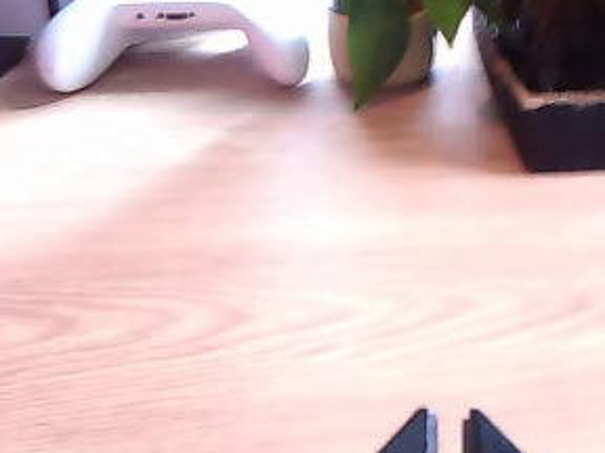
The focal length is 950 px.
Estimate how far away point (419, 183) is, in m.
0.451
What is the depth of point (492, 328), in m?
0.356
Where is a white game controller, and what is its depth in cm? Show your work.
Location: (122, 13)
Endpoints: (40, 33), (300, 25)
Size in pixels = √((300 - 40)² + (33 - 25)²) = 260 px
Real size ≈ 14.7 cm
Distance from the camera = focal length · real size / size in pixels = 950 · 14.7 / 260 = 53.7 cm
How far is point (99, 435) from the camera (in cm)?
31.2
